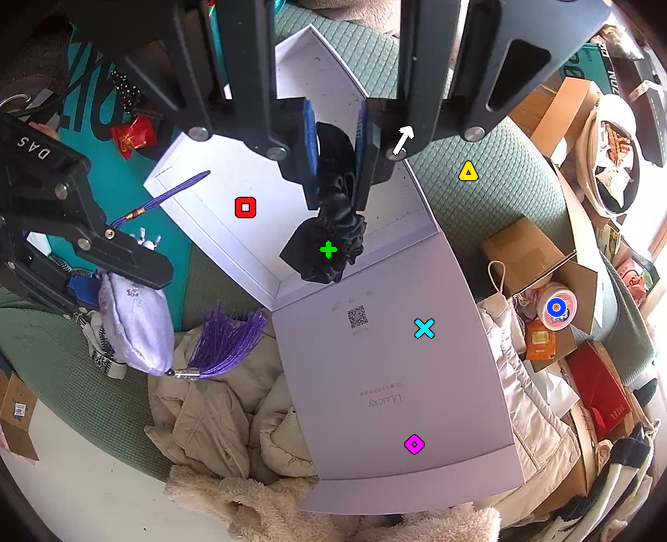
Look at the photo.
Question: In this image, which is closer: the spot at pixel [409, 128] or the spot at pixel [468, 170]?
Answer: The spot at pixel [409, 128]

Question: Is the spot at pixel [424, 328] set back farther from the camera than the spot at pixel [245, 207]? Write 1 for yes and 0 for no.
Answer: 0

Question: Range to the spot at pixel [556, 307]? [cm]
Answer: ~21.6 centimeters

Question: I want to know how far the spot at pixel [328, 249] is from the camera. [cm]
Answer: ~11.7 centimeters

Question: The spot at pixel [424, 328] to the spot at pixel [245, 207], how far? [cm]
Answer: ~23.8 centimeters

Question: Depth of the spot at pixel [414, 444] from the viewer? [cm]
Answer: ~20.5 centimeters

